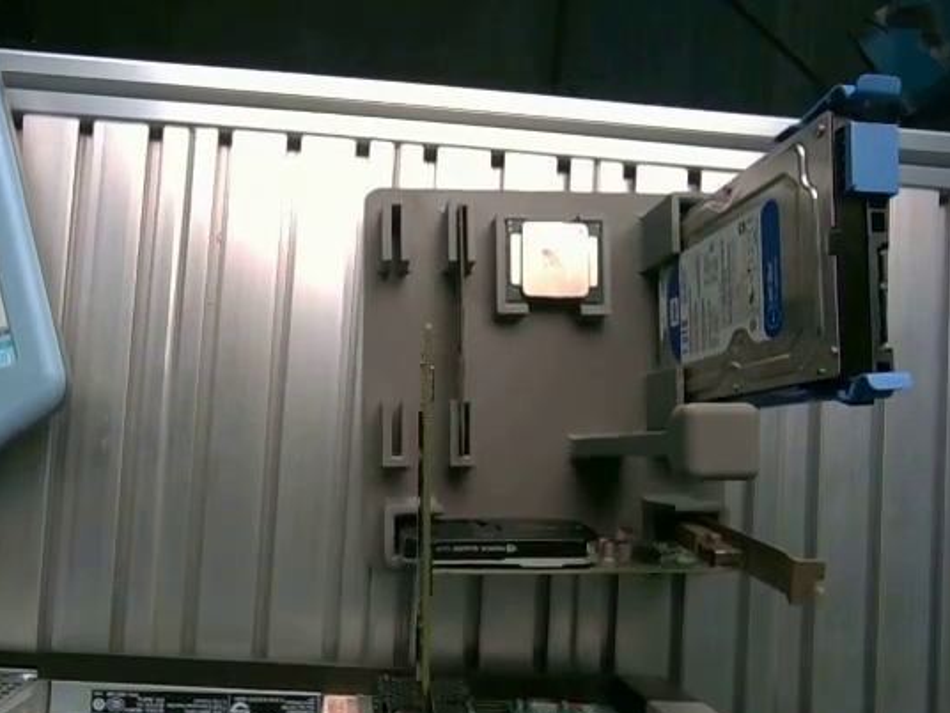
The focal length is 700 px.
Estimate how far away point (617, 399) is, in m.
0.401
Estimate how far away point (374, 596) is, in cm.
39.2
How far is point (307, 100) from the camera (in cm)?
40.6
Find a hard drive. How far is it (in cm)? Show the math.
Location: (775, 288)
Opposite edges: (771, 151), (777, 397)
Size in the image = √((777 − 771)² + (397 − 151)²) = 246 px
True size ≈ 10.5 cm
Depth = focal length × true size / size in the image = 700 × 10.5 / 246 = 29.9 cm
